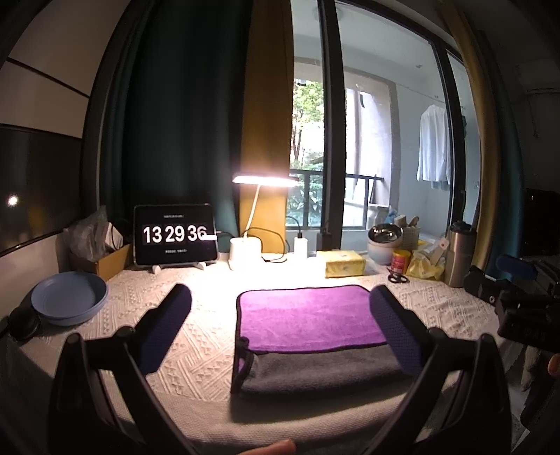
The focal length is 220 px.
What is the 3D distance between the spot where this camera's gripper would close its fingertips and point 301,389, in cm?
16.1

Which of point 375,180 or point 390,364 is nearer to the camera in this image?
point 390,364

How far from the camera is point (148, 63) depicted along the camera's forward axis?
45.6cm

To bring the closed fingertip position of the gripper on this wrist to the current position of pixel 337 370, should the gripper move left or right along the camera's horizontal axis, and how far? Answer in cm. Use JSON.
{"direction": "right", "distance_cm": 7.6}

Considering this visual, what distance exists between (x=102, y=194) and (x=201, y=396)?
2.048ft

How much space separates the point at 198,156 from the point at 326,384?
24.91 inches

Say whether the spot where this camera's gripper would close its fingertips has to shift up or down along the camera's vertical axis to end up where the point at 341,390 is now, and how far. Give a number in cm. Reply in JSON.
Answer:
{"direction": "down", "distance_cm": 15.7}

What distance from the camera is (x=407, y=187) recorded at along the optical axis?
2201 mm

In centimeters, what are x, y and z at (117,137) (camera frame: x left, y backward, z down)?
(50.5, -49.3, -28.2)

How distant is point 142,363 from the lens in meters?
0.055

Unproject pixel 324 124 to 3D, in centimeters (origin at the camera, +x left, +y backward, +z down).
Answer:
(-19.1, -78.6, -41.1)

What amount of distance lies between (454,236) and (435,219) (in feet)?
6.996

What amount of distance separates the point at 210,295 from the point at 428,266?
1.896 ft

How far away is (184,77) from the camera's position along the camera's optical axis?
1.658ft

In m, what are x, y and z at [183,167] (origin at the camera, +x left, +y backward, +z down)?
(0.287, -0.594, -0.180)

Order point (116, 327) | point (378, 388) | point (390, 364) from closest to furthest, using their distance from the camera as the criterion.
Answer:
point (378, 388) < point (390, 364) < point (116, 327)

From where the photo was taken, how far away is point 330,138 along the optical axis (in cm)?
75.2

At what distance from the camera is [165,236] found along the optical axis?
0.548 meters

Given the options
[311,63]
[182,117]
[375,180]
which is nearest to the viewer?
[182,117]

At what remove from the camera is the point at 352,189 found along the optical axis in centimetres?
262.0

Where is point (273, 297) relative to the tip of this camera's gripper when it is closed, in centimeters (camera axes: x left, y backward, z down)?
(1.0, -30.9, 11.6)

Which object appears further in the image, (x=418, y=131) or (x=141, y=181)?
(x=418, y=131)

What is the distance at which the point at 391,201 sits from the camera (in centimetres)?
226.4

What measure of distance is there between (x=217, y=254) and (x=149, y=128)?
457mm

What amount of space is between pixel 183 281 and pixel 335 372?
0.406 m

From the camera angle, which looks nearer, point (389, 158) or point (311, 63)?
point (311, 63)

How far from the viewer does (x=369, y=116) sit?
85.55 inches
